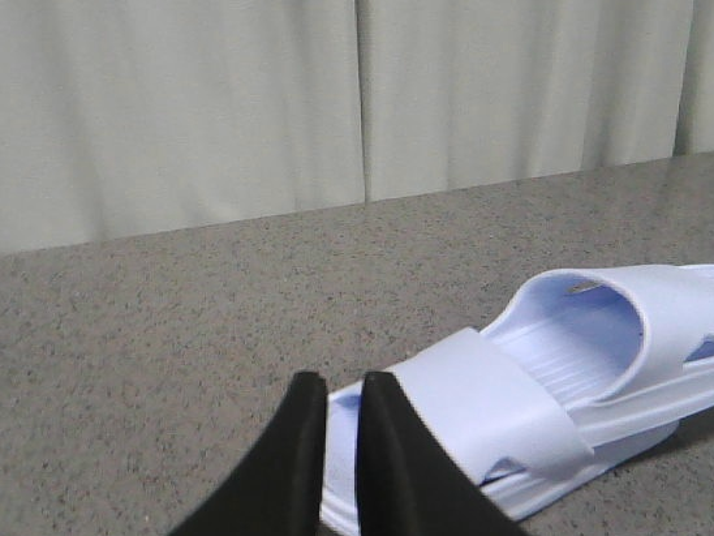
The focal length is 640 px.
closer one? the point at (x=413, y=444) / the point at (x=44, y=99) point at (x=413, y=444)
The point at (x=674, y=76) — depth, in mm? Leave out the unit. 714
What is the depth value of the point at (x=667, y=480), in mm? Leave out the unit. 346
Not the pixel distance, the real one: how far is the point at (x=689, y=351) from the point at (x=413, y=444), in mm? Leave out the unit. 269
What depth does the camera see the point at (x=689, y=351) at, in mm? Leave out the unit. 312
What's the distance to the point at (x=80, y=457) from the camera position, in mm? Leave out the unit. 354
Tell me the distance between the camera and the point at (x=693, y=474). [mm] Leave out the unit. 350
